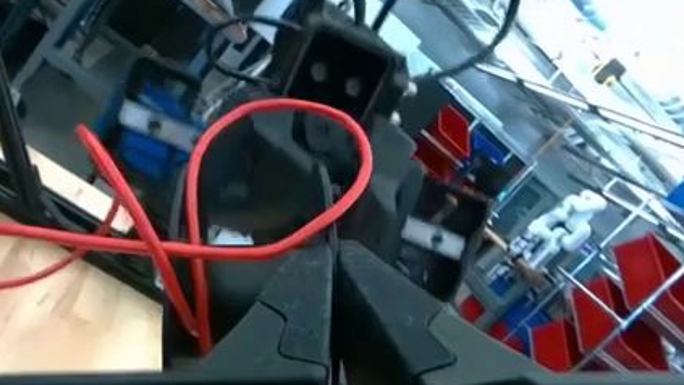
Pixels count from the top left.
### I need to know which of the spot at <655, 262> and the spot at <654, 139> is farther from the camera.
the spot at <654, 139>

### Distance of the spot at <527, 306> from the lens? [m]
3.35 m

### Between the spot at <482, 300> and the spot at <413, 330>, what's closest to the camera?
the spot at <413, 330>

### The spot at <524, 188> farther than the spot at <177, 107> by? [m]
4.59 m

